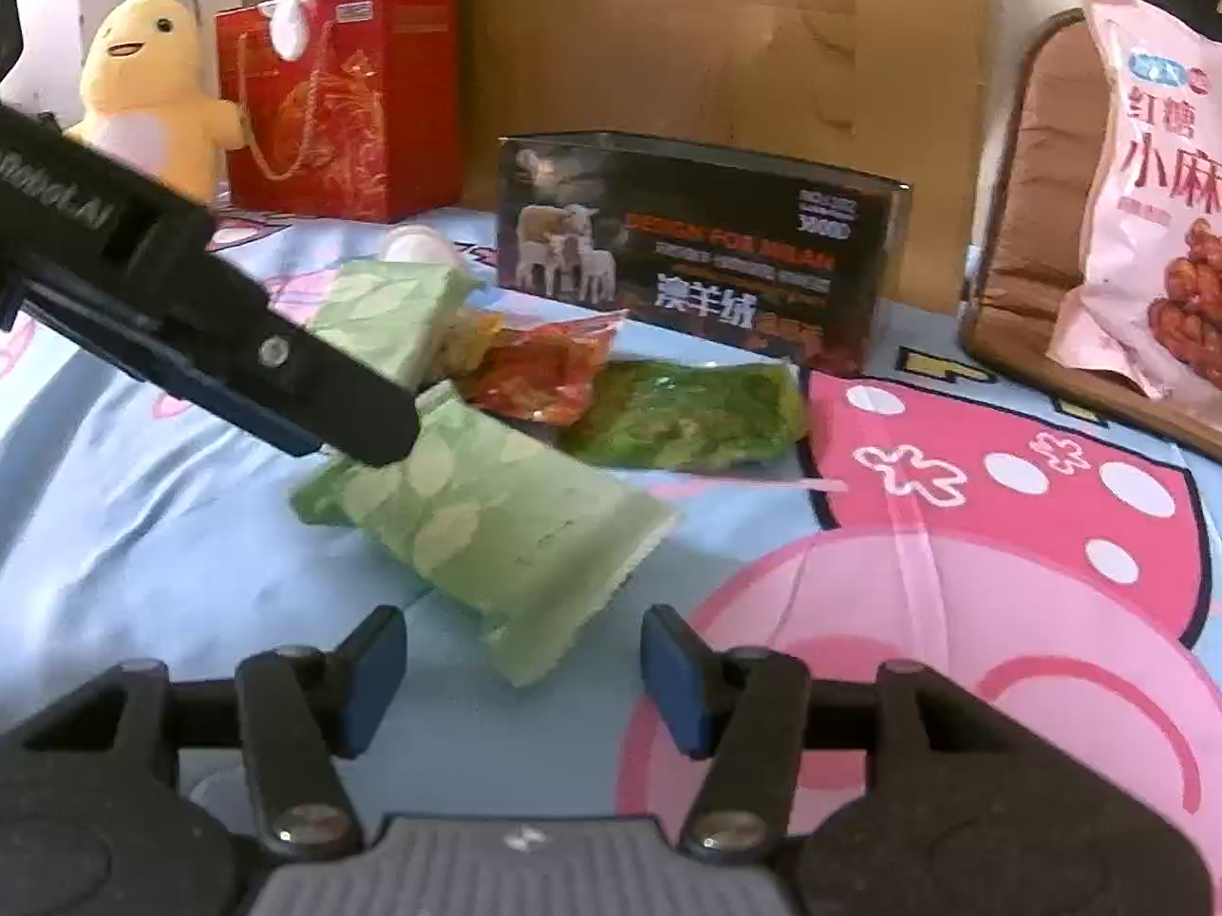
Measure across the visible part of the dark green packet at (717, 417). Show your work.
True size ≈ 7.9 cm
Edges: (586, 414), (804, 419)
Apparent size = √((804 - 586)² + (419 - 414)²) = 218 px
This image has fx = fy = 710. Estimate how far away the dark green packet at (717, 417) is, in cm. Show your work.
Depth = focal length · true size / apparent size = 710 · 7.9 / 218 = 25.7 cm
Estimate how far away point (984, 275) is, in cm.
38.8
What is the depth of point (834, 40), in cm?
37.6
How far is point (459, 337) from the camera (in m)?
0.259
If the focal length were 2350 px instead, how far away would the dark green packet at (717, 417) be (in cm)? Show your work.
Depth = focal length · true size / apparent size = 2350 · 7.9 / 218 = 85.2 cm
